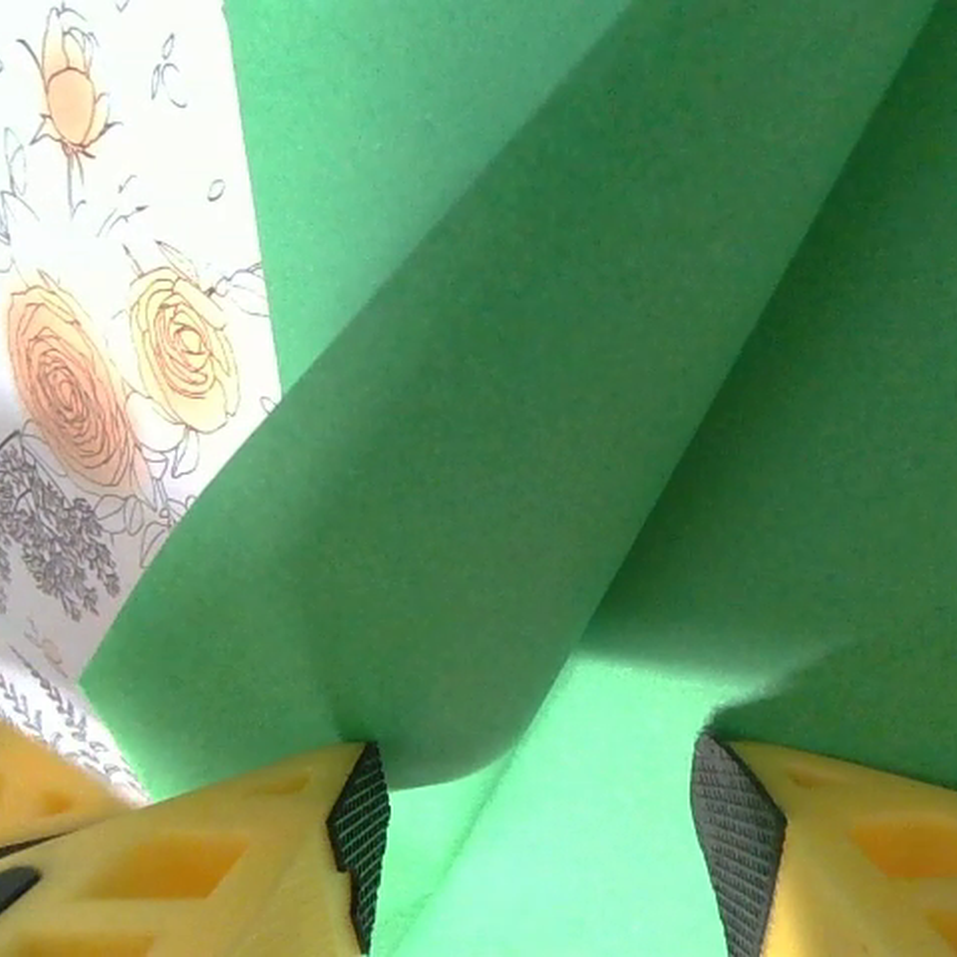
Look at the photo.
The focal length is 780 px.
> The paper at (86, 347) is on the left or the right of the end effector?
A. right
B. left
B. left
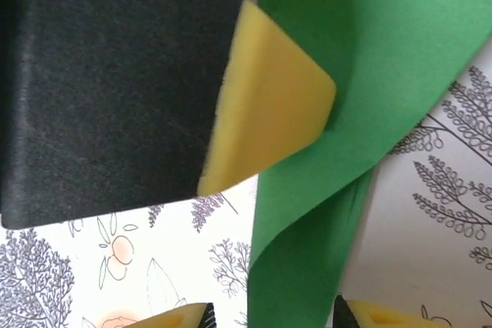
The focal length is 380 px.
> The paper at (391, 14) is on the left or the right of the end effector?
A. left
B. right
B. right
